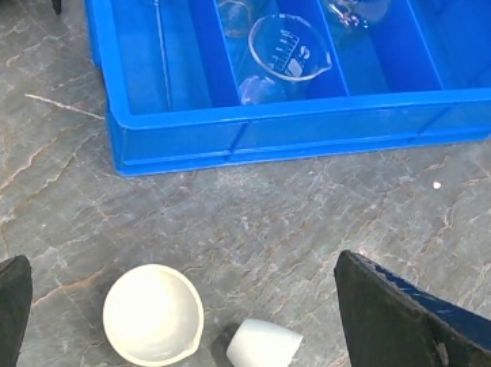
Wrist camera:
* **the white bowl at pixel (152, 306) grip opening:** 6.5 cm.
* **range to the white bowl at pixel (152, 306):** 35.2 cm.
* **d(the white bowl at pixel (152, 306), the small white cup at pixel (261, 351)):** 7.6 cm.
